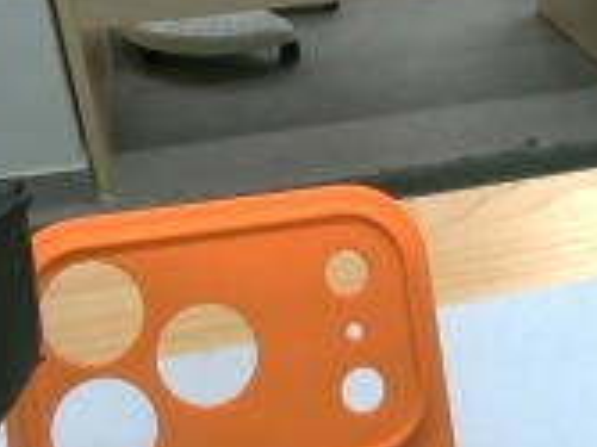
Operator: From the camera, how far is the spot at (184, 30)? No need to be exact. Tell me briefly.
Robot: Somewhere near 177 centimeters.
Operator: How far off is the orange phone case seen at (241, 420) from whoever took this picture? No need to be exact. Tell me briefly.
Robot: 13 centimeters.
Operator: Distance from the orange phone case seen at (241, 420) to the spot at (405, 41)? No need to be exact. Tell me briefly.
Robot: Close to 192 centimeters.
